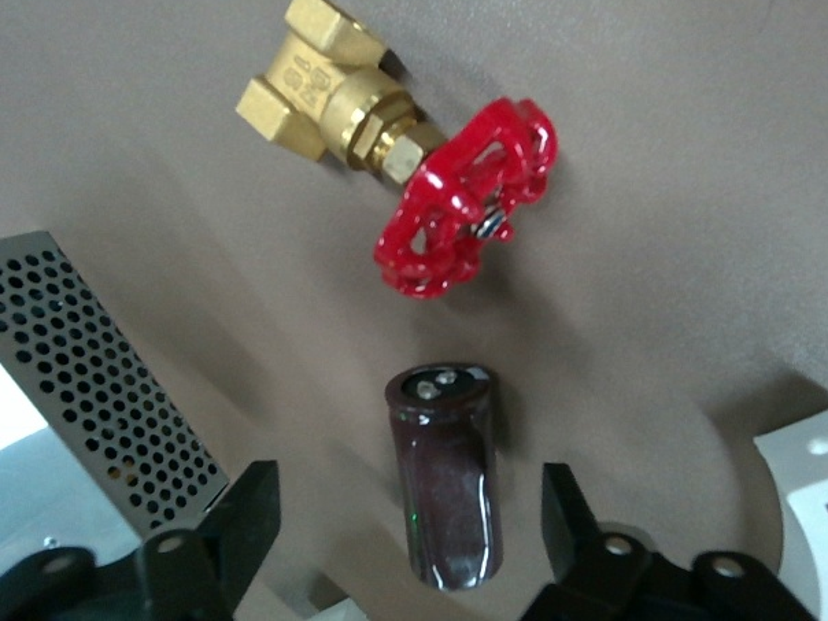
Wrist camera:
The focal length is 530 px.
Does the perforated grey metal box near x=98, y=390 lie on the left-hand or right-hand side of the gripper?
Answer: Left
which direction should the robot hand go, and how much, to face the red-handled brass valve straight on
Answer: 0.01 m to the right / 0.09 m up
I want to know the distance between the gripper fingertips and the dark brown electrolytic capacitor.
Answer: 0.03 m
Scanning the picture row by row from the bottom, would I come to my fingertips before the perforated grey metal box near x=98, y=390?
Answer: Yes
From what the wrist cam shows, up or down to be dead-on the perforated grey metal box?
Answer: Up
